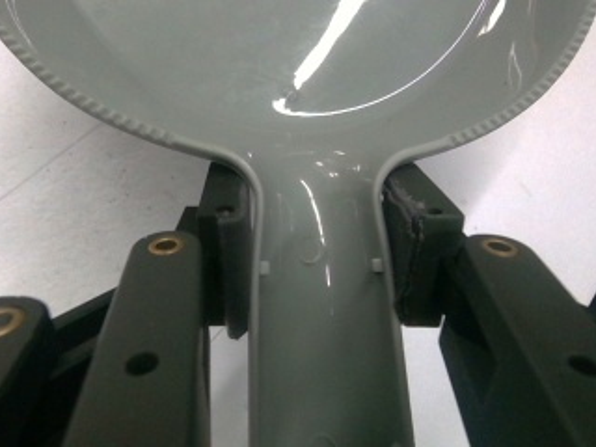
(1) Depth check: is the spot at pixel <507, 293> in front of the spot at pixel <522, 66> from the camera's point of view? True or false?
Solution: true
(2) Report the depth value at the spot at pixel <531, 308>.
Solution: 62 mm
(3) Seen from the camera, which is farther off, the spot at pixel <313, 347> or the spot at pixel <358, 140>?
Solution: the spot at pixel <358, 140>
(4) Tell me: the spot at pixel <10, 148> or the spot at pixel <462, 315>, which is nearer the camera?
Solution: the spot at pixel <462, 315>
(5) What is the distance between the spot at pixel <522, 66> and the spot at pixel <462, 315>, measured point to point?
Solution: 78 mm
